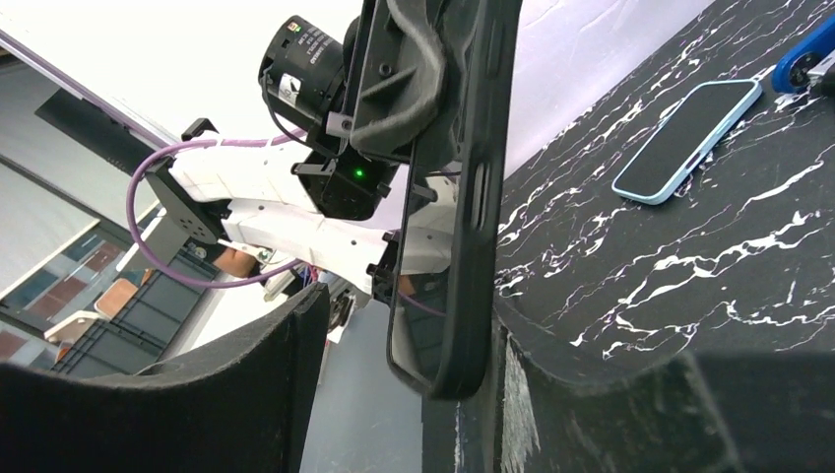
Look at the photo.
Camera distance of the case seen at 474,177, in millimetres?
about 109 mm

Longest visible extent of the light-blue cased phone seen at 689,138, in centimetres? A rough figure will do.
about 16 cm

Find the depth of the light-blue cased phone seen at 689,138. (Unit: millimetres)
about 424 mm

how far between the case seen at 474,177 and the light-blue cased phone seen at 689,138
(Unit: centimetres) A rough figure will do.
about 42 cm

